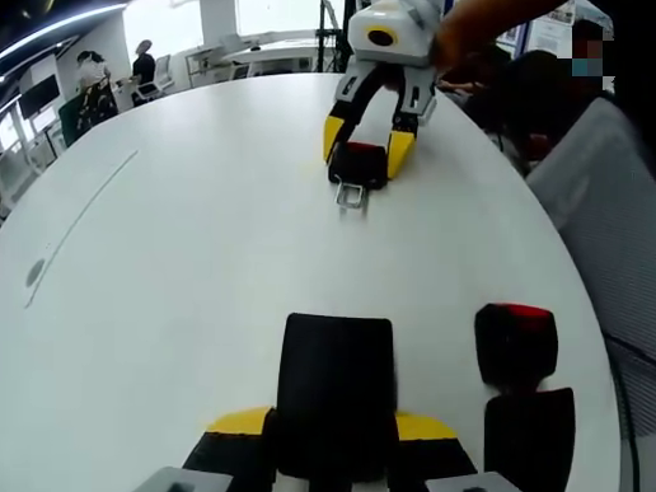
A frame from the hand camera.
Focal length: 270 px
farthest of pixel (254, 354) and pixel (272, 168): pixel (272, 168)
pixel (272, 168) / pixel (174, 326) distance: 6.8 inches
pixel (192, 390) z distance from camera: 4.6 inches
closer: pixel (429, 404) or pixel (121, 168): pixel (429, 404)
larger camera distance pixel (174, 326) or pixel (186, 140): pixel (186, 140)
